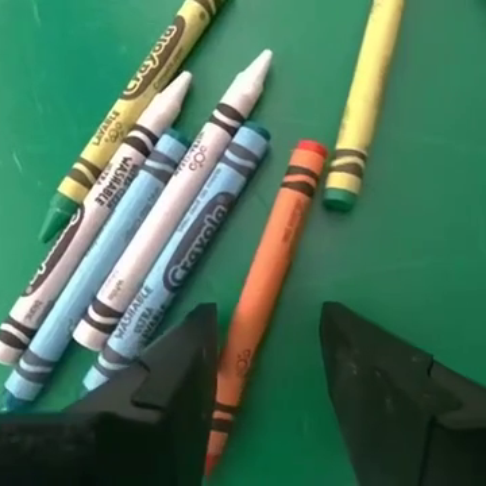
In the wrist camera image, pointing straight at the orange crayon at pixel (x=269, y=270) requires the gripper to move up.
